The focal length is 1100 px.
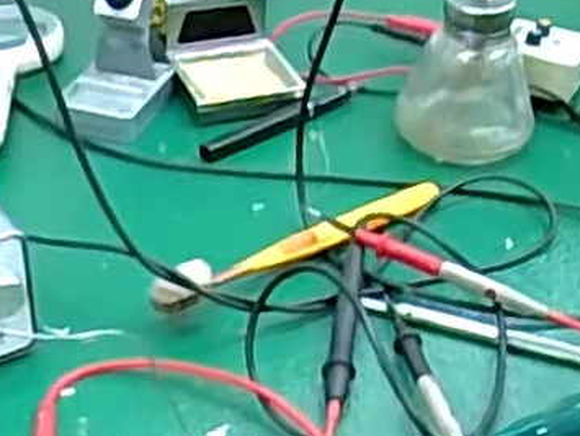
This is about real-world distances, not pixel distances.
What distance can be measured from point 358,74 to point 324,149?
95 mm

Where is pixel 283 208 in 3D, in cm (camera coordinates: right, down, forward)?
(-0.3, -0.5, 59.3)

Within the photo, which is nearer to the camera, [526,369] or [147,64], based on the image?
[526,369]

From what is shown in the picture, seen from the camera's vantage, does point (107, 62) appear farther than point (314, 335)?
Yes

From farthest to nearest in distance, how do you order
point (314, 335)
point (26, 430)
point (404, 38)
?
point (404, 38), point (314, 335), point (26, 430)

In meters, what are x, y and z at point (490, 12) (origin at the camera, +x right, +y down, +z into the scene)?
(0.113, -0.116, 0.617)

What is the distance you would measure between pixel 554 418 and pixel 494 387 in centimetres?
4.6

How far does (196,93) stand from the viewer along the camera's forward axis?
672 mm

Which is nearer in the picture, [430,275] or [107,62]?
[430,275]

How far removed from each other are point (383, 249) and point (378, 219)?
0.043 metres

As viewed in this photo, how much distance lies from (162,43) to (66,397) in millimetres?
300

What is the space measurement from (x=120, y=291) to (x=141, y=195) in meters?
0.077

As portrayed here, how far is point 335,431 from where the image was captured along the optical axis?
459 millimetres

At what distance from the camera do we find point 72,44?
0.732 meters

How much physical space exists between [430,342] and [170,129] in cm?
23.7

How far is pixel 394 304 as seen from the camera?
52.5 cm

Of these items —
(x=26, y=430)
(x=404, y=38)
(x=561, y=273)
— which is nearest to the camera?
(x=26, y=430)

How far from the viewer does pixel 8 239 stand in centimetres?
46.0

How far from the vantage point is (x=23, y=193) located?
0.602 metres

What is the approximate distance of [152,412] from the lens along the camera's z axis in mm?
467

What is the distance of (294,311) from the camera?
519 millimetres

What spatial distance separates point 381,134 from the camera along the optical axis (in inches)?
26.44

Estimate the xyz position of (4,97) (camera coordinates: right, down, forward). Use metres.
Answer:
(-0.162, -0.068, 0.637)
